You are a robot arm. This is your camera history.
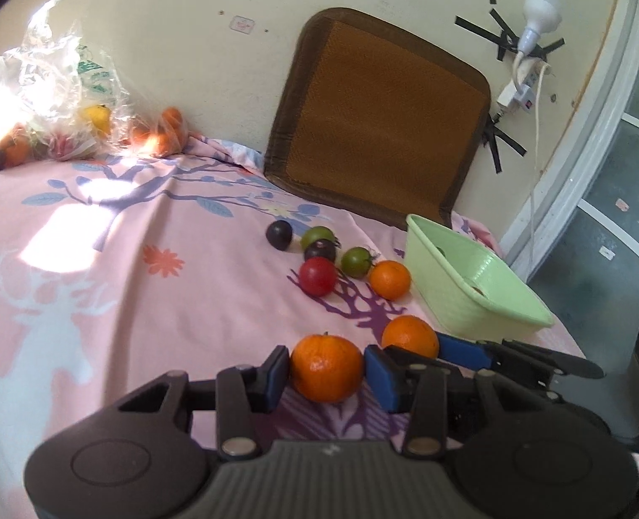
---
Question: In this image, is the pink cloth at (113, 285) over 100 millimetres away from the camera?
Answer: yes

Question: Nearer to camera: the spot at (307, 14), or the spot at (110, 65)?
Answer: the spot at (110, 65)

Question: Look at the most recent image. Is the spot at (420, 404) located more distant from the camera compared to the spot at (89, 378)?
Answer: no

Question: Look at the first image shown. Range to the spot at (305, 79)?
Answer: 415 millimetres

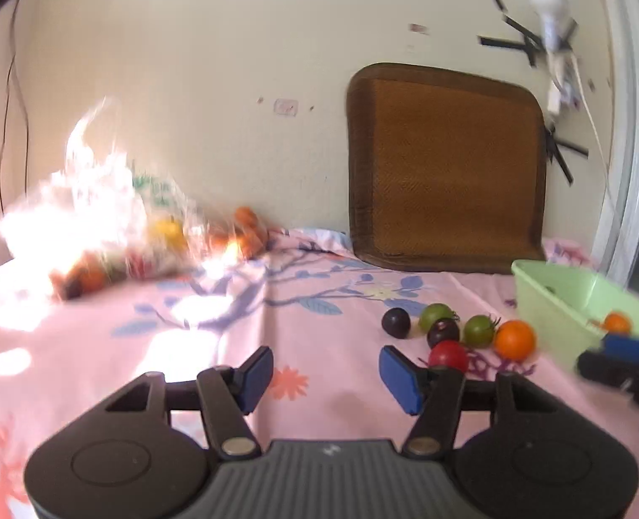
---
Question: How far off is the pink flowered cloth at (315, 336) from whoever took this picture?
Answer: 239 millimetres

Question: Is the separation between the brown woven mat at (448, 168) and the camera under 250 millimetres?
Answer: no

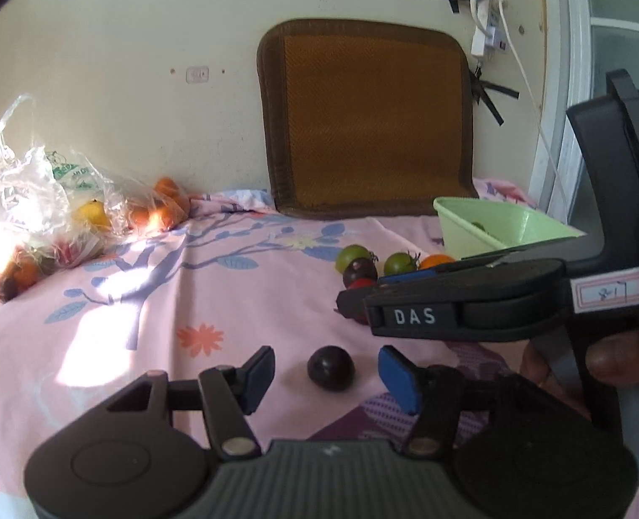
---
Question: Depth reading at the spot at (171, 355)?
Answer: 164 millimetres

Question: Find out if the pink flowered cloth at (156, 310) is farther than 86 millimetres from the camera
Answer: yes

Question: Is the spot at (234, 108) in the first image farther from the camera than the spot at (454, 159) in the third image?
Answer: no

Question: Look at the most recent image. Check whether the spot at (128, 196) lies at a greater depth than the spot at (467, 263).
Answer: yes

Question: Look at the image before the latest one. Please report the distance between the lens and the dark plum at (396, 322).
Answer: 240 millimetres

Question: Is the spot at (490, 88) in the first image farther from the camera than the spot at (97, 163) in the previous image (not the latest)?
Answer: yes

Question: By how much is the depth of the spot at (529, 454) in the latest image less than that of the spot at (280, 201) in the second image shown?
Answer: 422 millimetres

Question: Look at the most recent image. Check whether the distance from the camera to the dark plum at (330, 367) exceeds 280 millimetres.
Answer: no

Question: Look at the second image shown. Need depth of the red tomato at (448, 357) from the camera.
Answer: 188 millimetres

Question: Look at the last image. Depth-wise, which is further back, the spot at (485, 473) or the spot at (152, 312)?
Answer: the spot at (152, 312)

